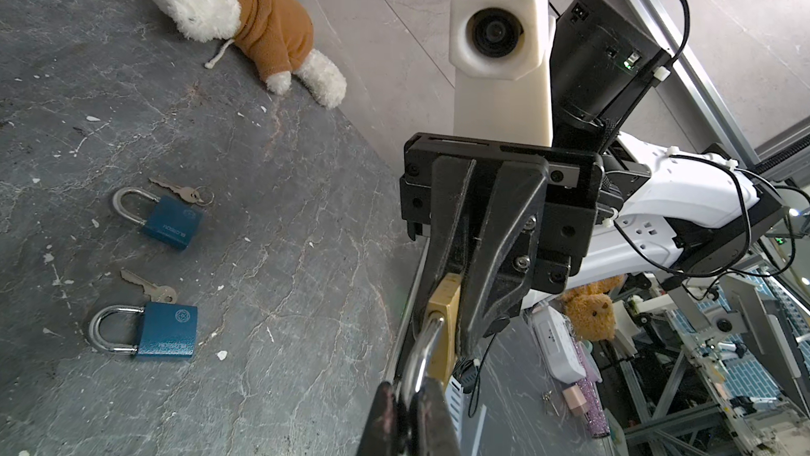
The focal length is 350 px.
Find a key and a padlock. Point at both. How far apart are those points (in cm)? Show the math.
Key: at (159, 292), depth ≈ 27.1 cm
Padlock: at (170, 225), depth ≈ 29.2 cm
Offset across the image ≈ 4.8 cm
Depth offset = 29.2 − 27.1 = 2.1 cm
Total distance = √(offset across the image² + depth offset²) = √(4.8² + 2.1²) = 5.2 cm
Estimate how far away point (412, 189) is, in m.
0.193
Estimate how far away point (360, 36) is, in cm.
66.3
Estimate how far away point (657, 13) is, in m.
0.524
